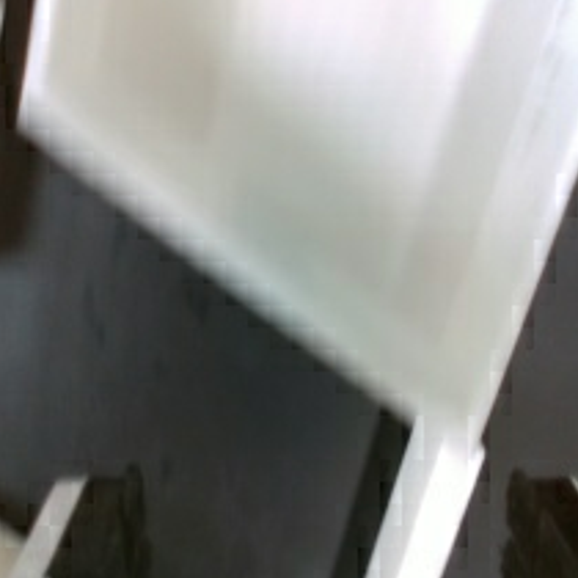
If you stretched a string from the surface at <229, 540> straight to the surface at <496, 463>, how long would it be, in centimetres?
approximately 15.6 centimetres
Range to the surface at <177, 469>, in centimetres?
approximately 25.3 centimetres
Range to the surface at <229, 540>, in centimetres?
approximately 26.1 centimetres
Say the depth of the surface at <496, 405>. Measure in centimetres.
approximately 23.9 centimetres
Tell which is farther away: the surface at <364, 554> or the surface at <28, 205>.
the surface at <364, 554>
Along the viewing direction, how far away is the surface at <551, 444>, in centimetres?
approximately 24.2 centimetres
